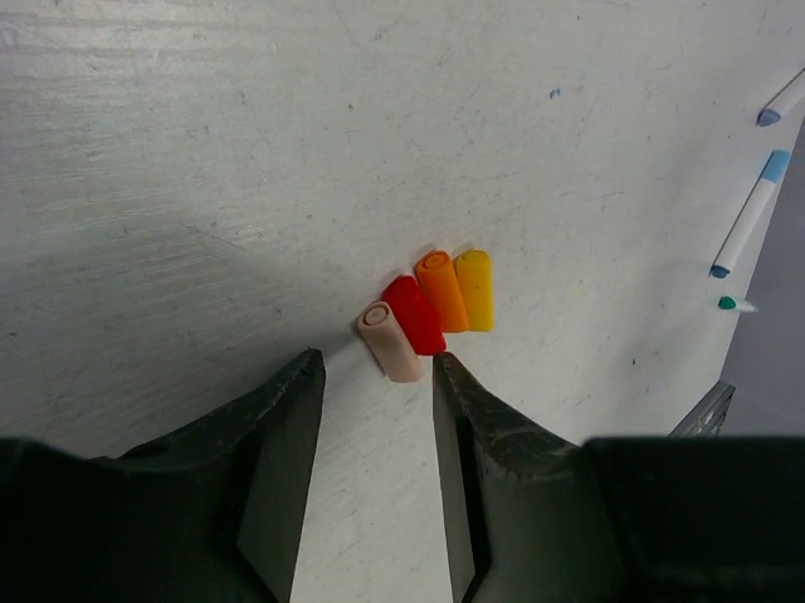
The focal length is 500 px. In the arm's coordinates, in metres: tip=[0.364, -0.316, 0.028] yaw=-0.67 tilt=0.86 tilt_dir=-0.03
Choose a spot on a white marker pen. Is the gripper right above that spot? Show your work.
White marker pen: pixel (772, 175)
Going straight down, the gripper lands at: (346, 345)
Offset right in the image ≈ 0.435 m
Offset up in the image ≈ 0.009 m
Image right, in the arm's axes = (cos(yaw), sin(yaw)) = (cos(-0.67), sin(-0.67)) = (0.784, -0.621)
Image up, in the arm's axes = (-sin(yaw), cos(yaw)) = (0.621, 0.784)
Move = offset right × image right + offset up × image up = 0.435 × (0.784, -0.621) + 0.009 × (0.621, 0.784) = (0.347, -0.263) m
Target = tip + move = (0.364, -0.316) + (0.347, -0.263) = (0.711, -0.579) m
Length of the move = √(0.347² + (-0.263)²) = 0.435 m
Lined up (within 0.02 m)? 0.435 ≥ 0.02, so no
